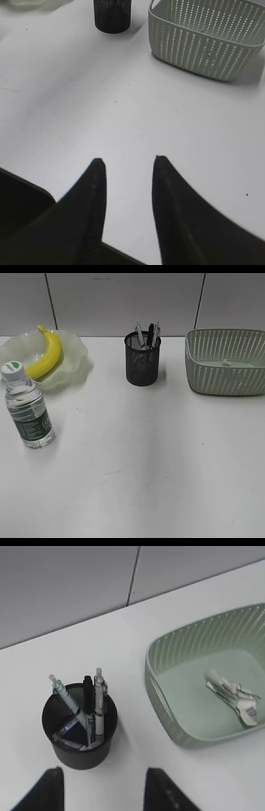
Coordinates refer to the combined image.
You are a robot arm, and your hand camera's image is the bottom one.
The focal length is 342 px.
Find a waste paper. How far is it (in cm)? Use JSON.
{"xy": [232, 692], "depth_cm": 47.5}
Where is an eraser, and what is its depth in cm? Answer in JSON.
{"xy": [72, 734], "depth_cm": 39.1}
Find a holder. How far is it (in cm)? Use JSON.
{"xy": [80, 754], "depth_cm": 36.9}
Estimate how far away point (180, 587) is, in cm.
56.7
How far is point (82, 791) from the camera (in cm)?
44.3
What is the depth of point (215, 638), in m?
0.485
